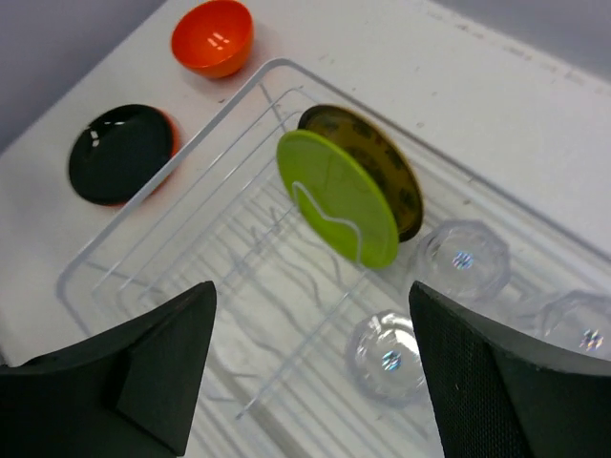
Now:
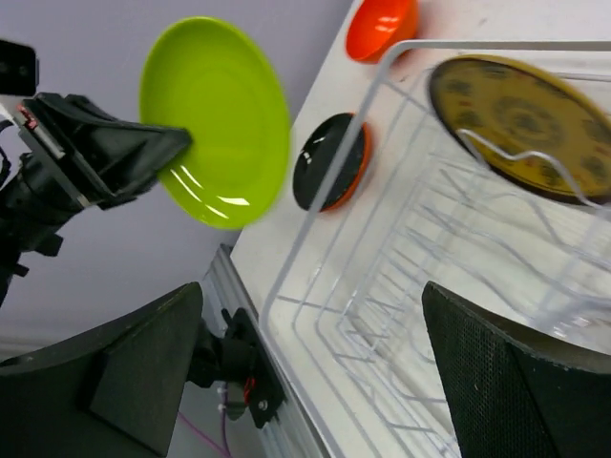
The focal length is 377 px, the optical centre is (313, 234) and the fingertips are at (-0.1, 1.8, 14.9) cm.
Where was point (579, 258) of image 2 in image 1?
[347, 296]
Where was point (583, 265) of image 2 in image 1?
[350, 304]
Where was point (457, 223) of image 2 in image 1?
[265, 249]
